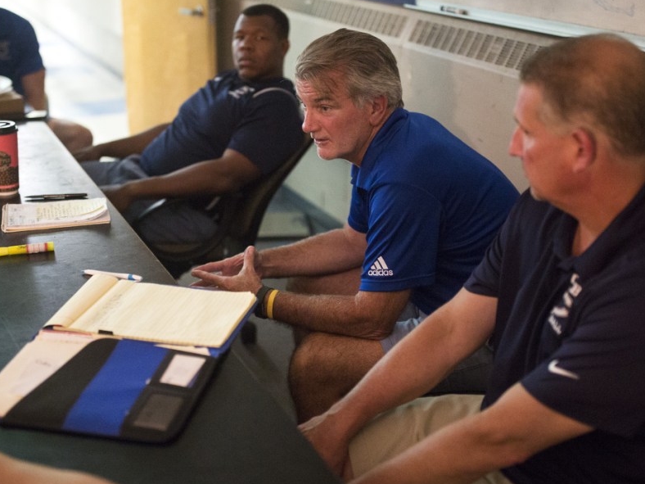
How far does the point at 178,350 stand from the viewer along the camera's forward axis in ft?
4.22

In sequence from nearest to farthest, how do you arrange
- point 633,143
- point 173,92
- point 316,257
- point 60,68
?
point 633,143 < point 316,257 < point 173,92 < point 60,68

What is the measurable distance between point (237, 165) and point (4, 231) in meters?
1.03

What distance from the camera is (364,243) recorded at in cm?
218

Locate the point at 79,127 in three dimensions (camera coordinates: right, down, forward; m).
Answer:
(-1.18, -0.56, 3.71)

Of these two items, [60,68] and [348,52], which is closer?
[348,52]

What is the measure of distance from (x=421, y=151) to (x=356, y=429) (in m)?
0.68

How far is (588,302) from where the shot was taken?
118 cm

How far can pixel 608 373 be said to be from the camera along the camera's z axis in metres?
1.09

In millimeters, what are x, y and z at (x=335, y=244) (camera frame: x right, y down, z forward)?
(36, 7, 2230)

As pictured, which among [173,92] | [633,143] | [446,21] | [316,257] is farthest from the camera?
[173,92]

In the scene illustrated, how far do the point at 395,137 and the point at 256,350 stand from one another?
1347 mm

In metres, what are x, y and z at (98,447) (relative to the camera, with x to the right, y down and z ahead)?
(-0.31, 0.28, 1.06)

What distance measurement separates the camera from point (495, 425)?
1170 mm

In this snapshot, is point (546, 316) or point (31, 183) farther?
point (31, 183)

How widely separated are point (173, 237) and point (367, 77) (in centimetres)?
112

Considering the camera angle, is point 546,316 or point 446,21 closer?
point 546,316

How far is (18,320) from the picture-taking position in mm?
1408

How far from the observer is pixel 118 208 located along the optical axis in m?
2.71

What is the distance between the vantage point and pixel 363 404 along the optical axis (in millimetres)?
1516

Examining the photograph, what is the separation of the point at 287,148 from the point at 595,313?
1.76 metres

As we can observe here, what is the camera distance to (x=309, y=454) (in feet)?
3.50

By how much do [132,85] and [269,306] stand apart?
3.26 metres
